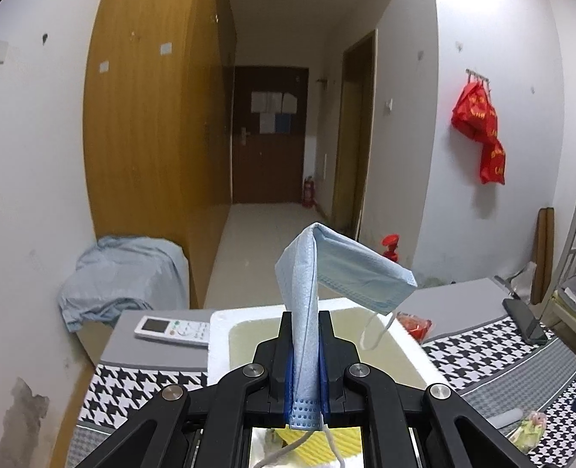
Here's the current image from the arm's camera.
What distance is the spot at pixel <472, 236> from the camera at? -> 1.42 meters
Is it the spot at pixel <241, 57> or the spot at pixel <394, 193> that's farther from the camera? -> The spot at pixel <241, 57>
How far does the spot at pixel <175, 43> lie from the point of view of this shot? -> 0.94 meters
camera to the spot at pixel <314, 50> distance pls -> 3.13 meters
